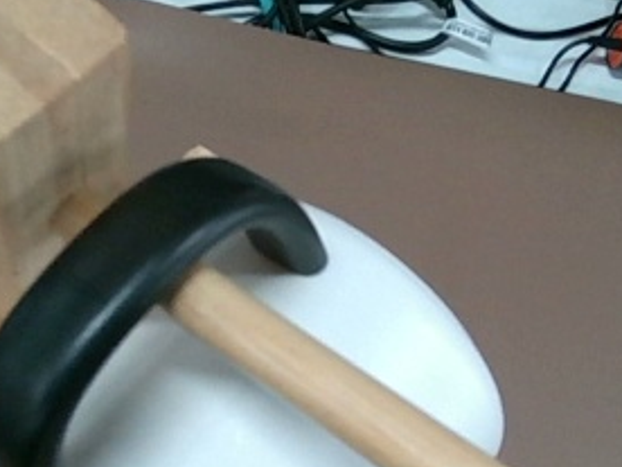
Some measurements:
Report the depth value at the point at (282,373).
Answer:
The camera is 11.8 centimeters from the point at (282,373).
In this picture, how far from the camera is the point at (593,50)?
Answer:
Somewhere near 59.7 centimeters.
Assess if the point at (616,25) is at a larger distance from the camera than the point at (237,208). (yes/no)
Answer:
yes
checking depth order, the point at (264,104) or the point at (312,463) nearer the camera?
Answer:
The point at (312,463).
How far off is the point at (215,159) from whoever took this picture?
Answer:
Depth: 13.5 centimeters.
